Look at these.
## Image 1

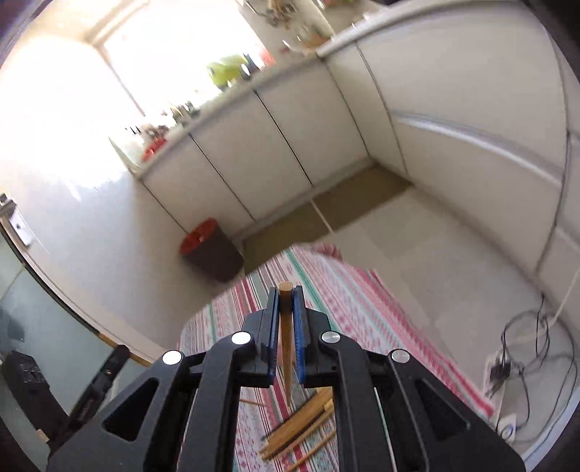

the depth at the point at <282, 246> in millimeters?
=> About 1183 millimetres
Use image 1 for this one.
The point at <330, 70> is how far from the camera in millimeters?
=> About 904 millimetres
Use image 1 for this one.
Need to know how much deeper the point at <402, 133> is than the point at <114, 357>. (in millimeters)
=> About 588 millimetres
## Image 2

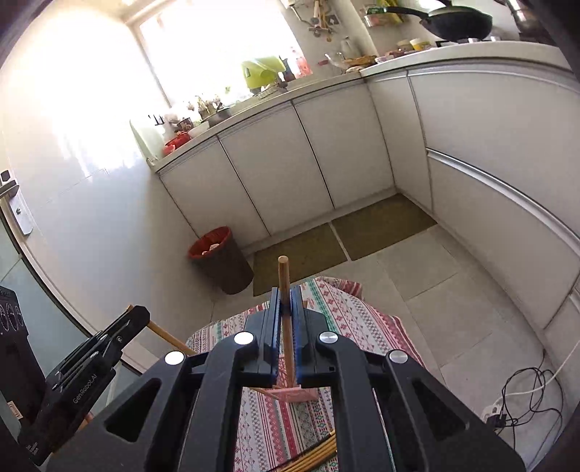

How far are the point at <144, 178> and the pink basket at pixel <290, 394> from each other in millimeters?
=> About 1096 millimetres
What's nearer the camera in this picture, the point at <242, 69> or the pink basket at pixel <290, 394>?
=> The pink basket at pixel <290, 394>
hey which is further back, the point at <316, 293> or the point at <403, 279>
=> The point at <403, 279>
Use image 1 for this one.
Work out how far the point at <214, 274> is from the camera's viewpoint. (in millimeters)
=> About 1183 millimetres
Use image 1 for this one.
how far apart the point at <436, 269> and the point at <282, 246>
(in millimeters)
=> About 766 millimetres
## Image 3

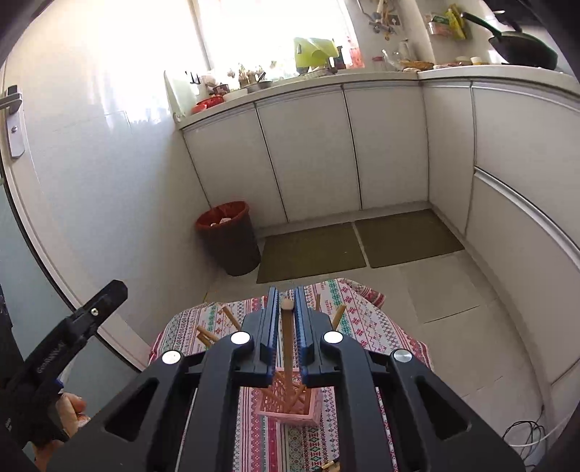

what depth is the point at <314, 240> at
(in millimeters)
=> About 1165 millimetres
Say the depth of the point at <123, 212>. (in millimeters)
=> About 573 millimetres
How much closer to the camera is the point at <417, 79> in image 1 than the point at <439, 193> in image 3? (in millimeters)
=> 467 millimetres
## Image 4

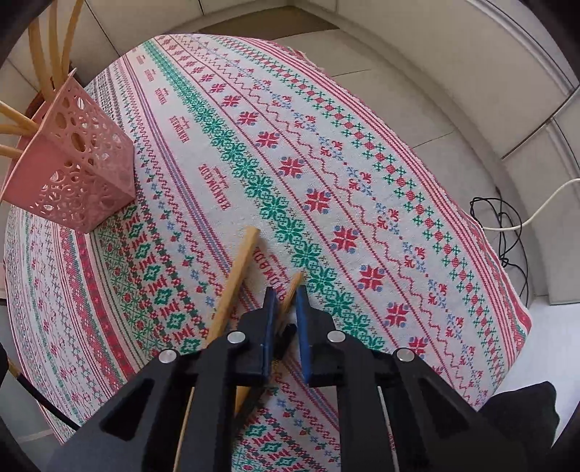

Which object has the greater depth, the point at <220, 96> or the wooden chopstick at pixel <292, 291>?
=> The point at <220, 96>
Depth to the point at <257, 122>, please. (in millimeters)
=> About 152 millimetres
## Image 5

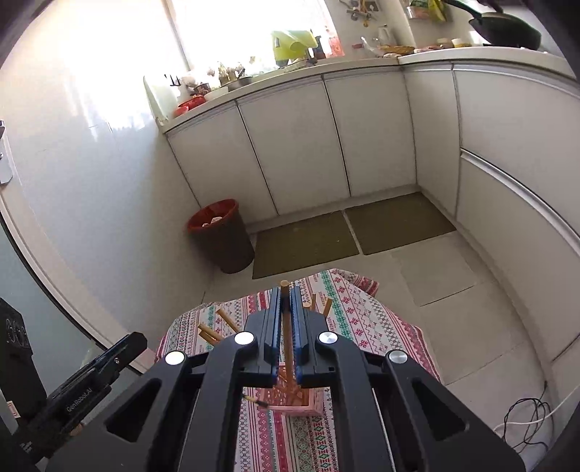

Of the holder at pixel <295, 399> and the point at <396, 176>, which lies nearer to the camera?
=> The holder at pixel <295, 399>
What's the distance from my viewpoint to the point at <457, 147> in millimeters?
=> About 601 millimetres
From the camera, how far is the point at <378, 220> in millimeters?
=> About 1064 millimetres
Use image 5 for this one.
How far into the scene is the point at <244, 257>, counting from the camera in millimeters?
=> About 1078 millimetres
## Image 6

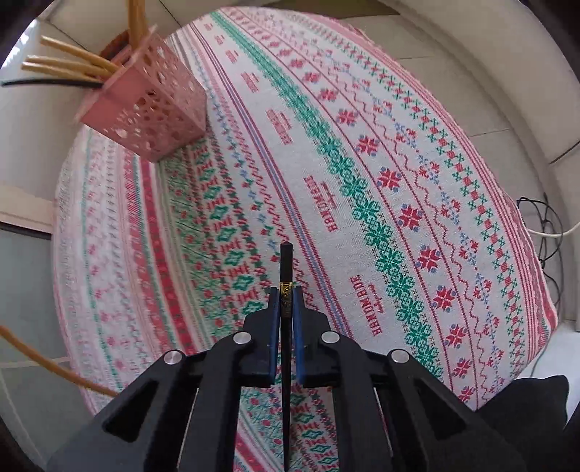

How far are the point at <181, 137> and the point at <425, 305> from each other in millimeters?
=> About 222 millimetres
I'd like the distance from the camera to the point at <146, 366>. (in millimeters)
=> About 161 millimetres
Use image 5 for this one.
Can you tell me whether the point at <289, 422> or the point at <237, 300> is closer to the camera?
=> The point at <289, 422>
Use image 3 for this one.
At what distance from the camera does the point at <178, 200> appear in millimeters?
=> About 903 millimetres
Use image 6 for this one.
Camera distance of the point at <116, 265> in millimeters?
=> About 186 millimetres
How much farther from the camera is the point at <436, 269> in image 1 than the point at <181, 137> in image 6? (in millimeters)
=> 475 millimetres
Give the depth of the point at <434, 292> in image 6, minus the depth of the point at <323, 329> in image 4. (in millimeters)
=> 32 millimetres
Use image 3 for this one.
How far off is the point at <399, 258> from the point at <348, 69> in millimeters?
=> About 1250 millimetres
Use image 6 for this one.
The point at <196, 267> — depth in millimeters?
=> About 160 millimetres
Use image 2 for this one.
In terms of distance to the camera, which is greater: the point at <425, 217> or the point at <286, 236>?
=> The point at <286, 236>
